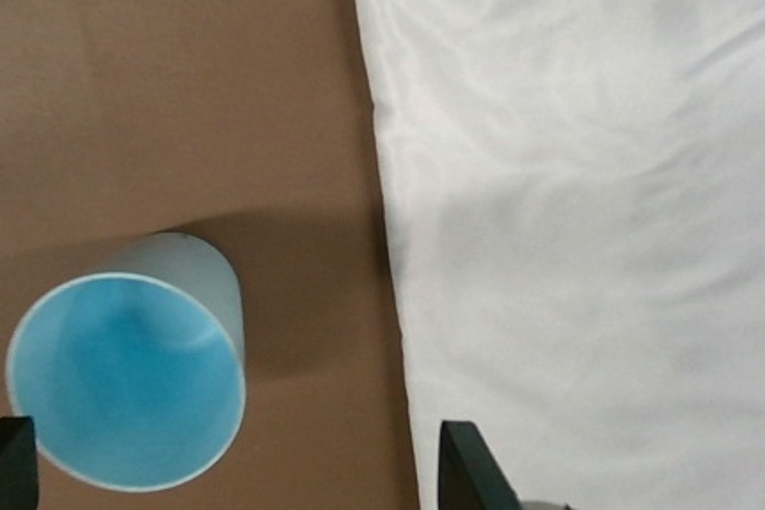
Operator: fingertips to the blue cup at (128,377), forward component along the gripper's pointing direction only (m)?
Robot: 0.112
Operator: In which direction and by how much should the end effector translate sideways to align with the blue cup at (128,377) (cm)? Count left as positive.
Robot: 5.1
